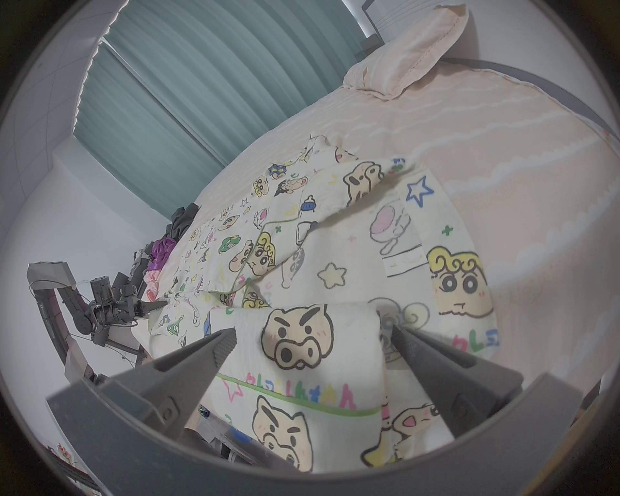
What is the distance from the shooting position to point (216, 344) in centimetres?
6.8

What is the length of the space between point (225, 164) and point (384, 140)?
1.858 meters

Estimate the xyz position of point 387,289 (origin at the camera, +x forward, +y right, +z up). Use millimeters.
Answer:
(103, 51, -27)

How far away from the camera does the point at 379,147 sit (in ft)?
0.623

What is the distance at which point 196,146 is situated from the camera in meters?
1.360

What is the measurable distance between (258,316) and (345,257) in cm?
8.3

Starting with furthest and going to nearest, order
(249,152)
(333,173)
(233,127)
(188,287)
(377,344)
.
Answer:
(233,127) → (249,152) → (188,287) → (333,173) → (377,344)

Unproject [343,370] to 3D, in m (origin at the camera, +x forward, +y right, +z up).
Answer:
(0.068, 0.016, -0.058)

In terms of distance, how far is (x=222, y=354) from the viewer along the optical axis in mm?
74

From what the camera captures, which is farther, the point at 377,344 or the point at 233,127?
the point at 233,127

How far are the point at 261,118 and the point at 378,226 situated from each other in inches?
64.98

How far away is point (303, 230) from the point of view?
0.536 ft

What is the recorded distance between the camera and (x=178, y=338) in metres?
0.210

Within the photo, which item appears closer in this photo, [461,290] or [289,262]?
[461,290]

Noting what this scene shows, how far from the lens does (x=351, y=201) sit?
145mm

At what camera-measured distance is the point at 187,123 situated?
116.5 cm

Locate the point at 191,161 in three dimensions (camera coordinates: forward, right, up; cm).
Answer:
(148.9, -131.8, 96.6)

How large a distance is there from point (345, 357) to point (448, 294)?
0.066 metres

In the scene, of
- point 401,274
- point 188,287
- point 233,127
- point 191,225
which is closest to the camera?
point 401,274

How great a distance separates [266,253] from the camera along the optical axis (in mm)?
182

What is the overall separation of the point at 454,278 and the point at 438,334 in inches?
1.31

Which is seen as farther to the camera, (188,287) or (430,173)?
(188,287)

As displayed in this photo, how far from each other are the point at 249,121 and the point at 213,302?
167.0cm
